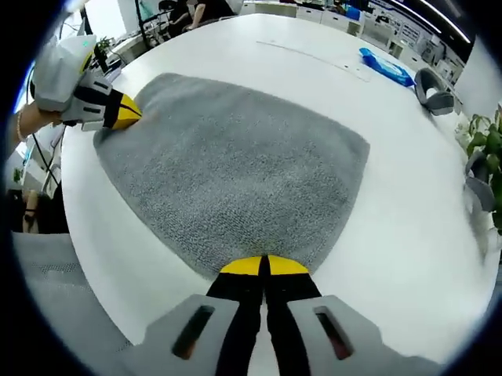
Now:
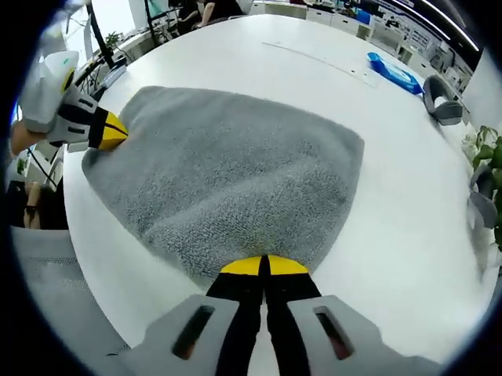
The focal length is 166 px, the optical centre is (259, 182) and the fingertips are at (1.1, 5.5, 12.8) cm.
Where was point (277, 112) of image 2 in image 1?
[286, 110]
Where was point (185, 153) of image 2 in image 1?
[193, 138]
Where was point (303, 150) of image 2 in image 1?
[307, 148]
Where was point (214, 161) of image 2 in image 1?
[219, 148]
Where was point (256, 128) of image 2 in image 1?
[264, 123]
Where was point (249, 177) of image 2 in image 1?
[250, 167]
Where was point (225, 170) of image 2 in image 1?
[228, 157]
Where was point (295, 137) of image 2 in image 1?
[300, 135]
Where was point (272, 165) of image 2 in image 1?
[274, 158]
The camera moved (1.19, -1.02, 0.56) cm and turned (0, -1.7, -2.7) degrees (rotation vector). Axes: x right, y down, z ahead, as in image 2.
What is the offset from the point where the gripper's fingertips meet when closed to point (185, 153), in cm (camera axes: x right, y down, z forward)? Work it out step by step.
Same point in image 1: (193, 138)
Lens distortion: too large to triangulate
Estimated depth ≈ 15.0 cm
Right of the camera ≈ -7.3 cm
Down from the camera ≈ -2.9 cm
Offset = (right, down, depth) - fingertips = (-7.3, -2.9, 15.0) - (1.1, 5.5, 12.8) = (-8.4, -8.4, 2.2) cm
If I closed now, would that point be between the fingertips? no
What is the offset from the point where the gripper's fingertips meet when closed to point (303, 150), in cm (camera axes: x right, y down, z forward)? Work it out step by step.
Same point in image 1: (307, 148)
Lens distortion: too large to triangulate
Estimated depth ≈ 14.5 cm
Right of the camera ≈ 4.0 cm
Down from the camera ≈ -3.0 cm
Offset = (right, down, depth) - fingertips = (4.0, -3.0, 14.5) - (1.1, 5.5, 12.8) = (2.9, -8.5, 1.7) cm
If I closed now, would that point be between the fingertips? no
